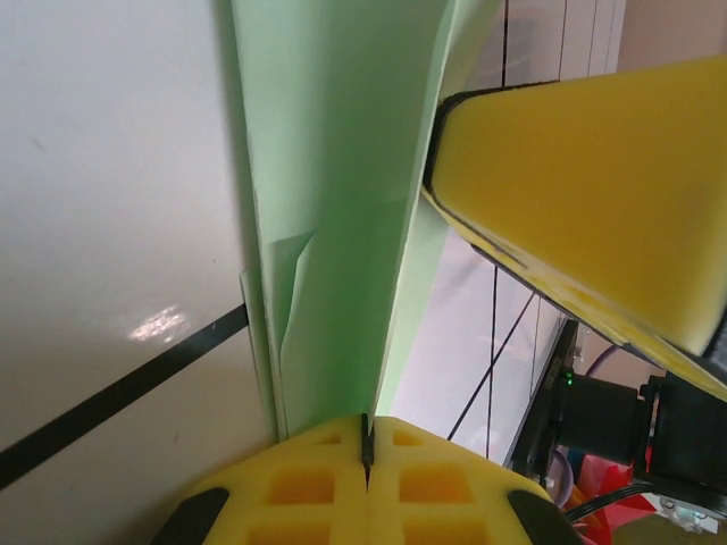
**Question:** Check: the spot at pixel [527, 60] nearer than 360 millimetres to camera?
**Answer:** yes

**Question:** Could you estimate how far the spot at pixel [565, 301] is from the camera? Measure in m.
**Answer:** It's about 0.089 metres away.

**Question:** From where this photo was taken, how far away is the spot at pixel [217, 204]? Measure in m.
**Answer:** 0.064 metres from the camera.

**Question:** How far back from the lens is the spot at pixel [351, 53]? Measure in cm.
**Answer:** About 7.0 centimetres from the camera.

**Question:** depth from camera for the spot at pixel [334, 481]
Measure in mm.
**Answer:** Looks like 67 millimetres.

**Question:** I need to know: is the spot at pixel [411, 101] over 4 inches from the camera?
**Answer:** no

